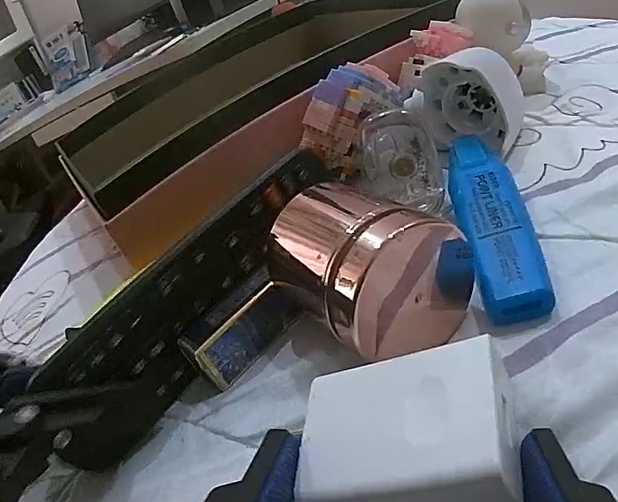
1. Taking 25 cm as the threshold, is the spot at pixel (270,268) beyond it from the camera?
no
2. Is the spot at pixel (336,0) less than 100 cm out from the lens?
yes
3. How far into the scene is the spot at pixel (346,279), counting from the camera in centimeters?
13.1 cm
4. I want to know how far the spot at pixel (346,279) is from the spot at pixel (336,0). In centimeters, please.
38.7 cm
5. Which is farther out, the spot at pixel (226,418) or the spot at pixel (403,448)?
the spot at pixel (226,418)
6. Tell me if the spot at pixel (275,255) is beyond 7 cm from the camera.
yes
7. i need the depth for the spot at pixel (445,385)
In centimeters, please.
10.4 cm
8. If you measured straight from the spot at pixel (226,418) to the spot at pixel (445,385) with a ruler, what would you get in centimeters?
7.7 cm
